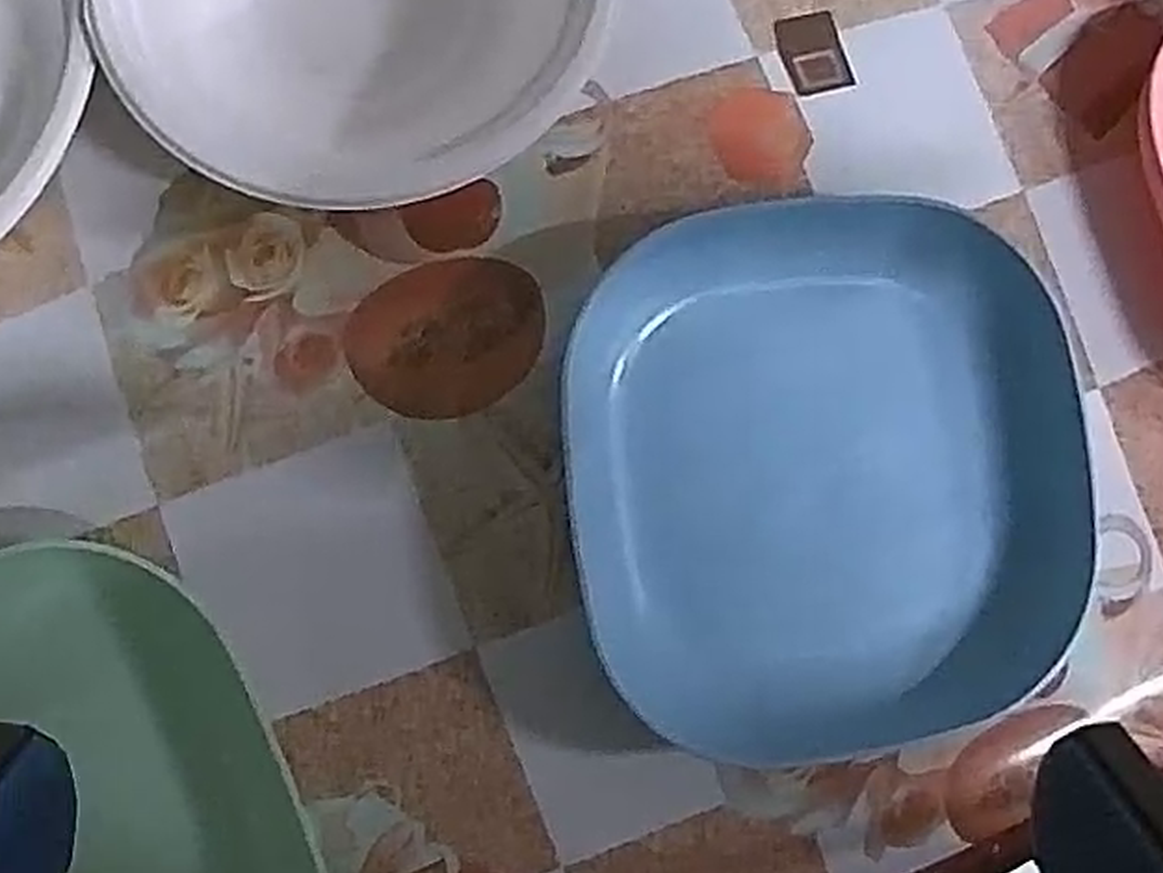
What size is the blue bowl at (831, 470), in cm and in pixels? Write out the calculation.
True size ≈ 14.9 cm
Opposite edges: (791, 201), (867, 752)
Size in the image = √((867 - 791)² + (752 - 201)²) = 556 px
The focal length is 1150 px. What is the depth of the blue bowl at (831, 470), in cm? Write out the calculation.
Depth = focal length × true size / size in the image = 1150 × 14.9 / 556 = 30.8 cm
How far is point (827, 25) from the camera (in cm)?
33.2
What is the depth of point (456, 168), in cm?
28.9
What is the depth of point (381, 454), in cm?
30.9
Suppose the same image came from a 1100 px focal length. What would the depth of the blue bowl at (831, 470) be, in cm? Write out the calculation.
Depth = focal length × true size / size in the image = 1100 × 14.9 / 556 = 29.5 cm
